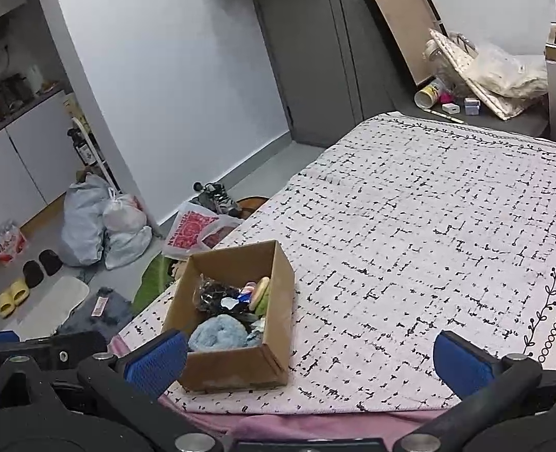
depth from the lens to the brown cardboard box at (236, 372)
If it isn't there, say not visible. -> 17.9 inches
